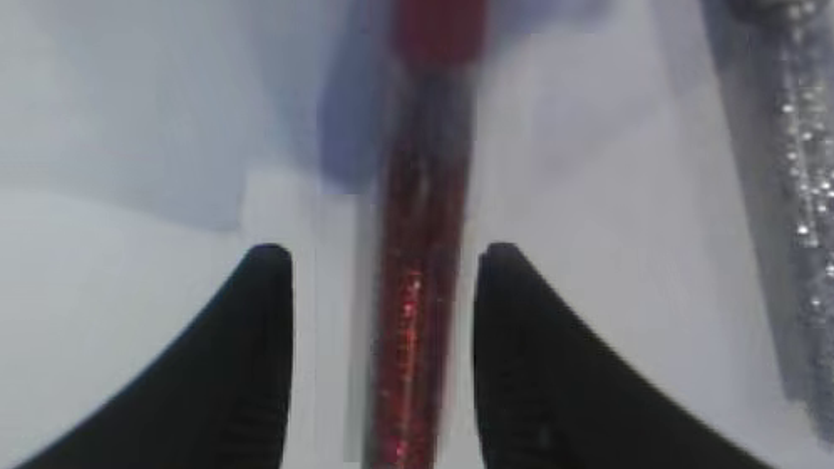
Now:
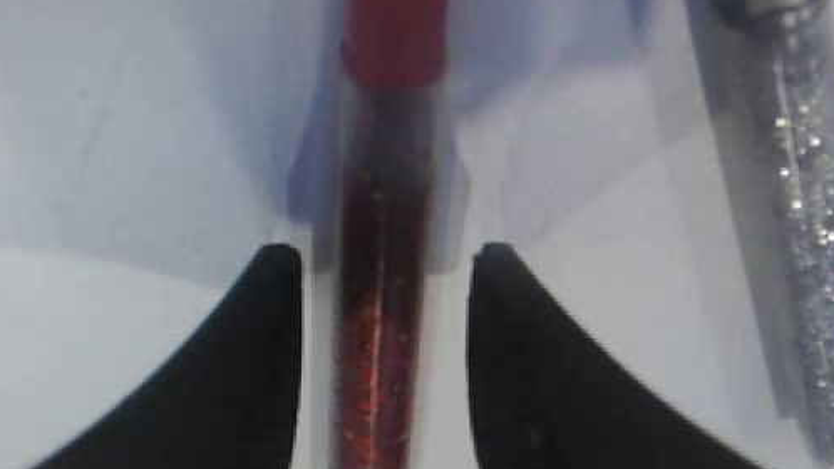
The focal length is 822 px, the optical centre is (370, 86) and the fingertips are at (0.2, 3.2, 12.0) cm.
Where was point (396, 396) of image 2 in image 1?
[431, 358]
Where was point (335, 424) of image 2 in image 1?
[373, 384]
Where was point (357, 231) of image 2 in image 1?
[398, 198]
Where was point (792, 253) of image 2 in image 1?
[798, 234]
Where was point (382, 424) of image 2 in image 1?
[418, 385]
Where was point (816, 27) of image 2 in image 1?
[819, 20]
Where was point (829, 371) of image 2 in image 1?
[832, 349]
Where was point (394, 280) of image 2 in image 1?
[433, 247]
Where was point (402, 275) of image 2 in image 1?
[440, 242]
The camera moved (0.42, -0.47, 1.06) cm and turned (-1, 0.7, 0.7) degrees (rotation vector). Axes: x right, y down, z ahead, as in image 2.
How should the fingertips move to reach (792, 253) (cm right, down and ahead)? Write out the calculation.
Same point in image 1: (798, 234)
Lens distortion: small
Corrected for the turn = (798, 234) rotated by (1, -0.7, -0.7) degrees = (786, 213)
Parallax in y = 213 - 253 = -40 px
Pixels from centre = 213 - 86 = 127 px
Depth = (focal length × move down - pixels from centre × move ahead) / parallax = (822 × (-0.47) - 127 × 1.06) / (-40) = (-386.34 - 134.62) / (-40) = -520.96 / (-40) = 13.0 cm
Right of the camera = (x - centre x) × depth / focal length = (792 - 370) × 13.0 / 822 = 6.7 cm
Down from the camera = (y - centre y) × depth / focal length = (253 - 86) × 13.0 / 822 = 2.6 cm
From the fingertips = (right, down, depth) - fingertips = (6.7, 2.6, 13.0) - (0.2, 3.2, 12.0) = (6.5, -0.6, 1.0) cm
Is that point where the fingertips would close? no
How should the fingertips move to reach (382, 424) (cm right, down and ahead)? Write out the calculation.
Same point in image 1: (418, 385)
Lens distortion: small
Corrected for the turn = (418, 385) rotated by (1, -0.7, -0.7) degrees = (411, 368)
Parallax in y = 368 - 424 = -56 px
Pixels from centre = 368 - 86 = 282 px
Depth = (focal length × move down - pixels from centre × move ahead) / parallax = (822 × (-0.47) - 282 × 1.06) / (-56) = (-386.34 - 298.92) / (-56) = -685.26 / (-56) = 12.2 cm
Right of the camera = (x - centre x) × depth / focal length = (382 - 370) × 12.2 / 822 = 0.2 cm
Down from the camera = (y - centre y) × depth / focal length = (424 - 86) × 12.2 / 822 = 5.0 cm
From the fingertips = (right, down, depth) - fingertips = (0.2, 5.0, 12.2) - (0.2, 3.2, 12.0) = (0.0, 1.8, 0.2) cm
Is that point where the fingertips would close? maybe
